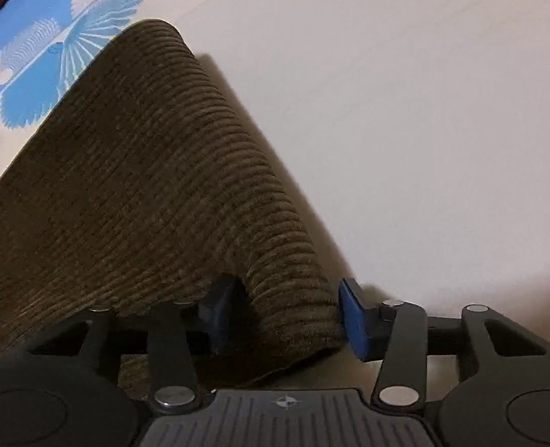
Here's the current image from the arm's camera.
Could you work out the distance between pixel (515, 5) and the bedspread located at (469, 69)?
Answer: 0.081 m
Could you work out the distance between pixel (279, 34) and pixel (96, 398)?
Answer: 0.275 m
Could you work out the distance between pixel (501, 146) and pixel (55, 250)?
Answer: 0.267 m
Could you work out the distance between pixel (178, 352) and pixel (434, 225)?
Answer: 0.154 m
How far does pixel (55, 250) lie from the point of view of this shot?
Answer: 0.199 m
